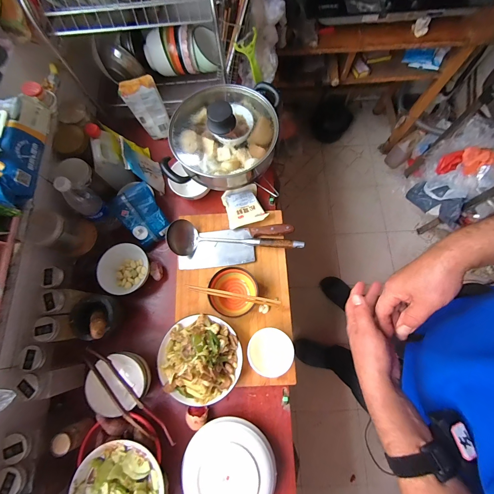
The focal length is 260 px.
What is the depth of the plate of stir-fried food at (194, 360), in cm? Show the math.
Endpoints: (199, 314), (199, 407)
Physical size ≈ 21.5 cm
Size in pixels = 407 − 314 = 93 px
Depth = focal length × physical size ÷ size in pixels = 260 × 21.5 ÷ 93 = 60.1 cm
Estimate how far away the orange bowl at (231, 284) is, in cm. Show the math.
Endpoints: (208, 287), (258, 287)
Physical size ≈ 12.6 cm
Size in pixels = 258 − 208 = 50 px
Depth = focal length × physical size ÷ size in pixels = 260 × 12.6 ÷ 50 = 65.5 cm
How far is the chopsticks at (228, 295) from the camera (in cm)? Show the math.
Endpoints: (187, 287), (280, 304)
Physical size ≈ 22.4 cm
Size in pixels = √((280 − 187)² + (304 − 287)²) = 95 px
Depth = focal length × physical size ÷ size in pixels = 260 × 22.4 ÷ 95 = 61.3 cm
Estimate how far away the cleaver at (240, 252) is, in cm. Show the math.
Endpoints: (178, 268), (292, 227)
Physical size ≈ 33.5 cm
Size in pixels = √((292 − 178)² + (268 − 227)²) = 121 px
Depth = focal length × physical size ÷ size in pixels = 260 × 33.5 ÷ 121 = 72.0 cm
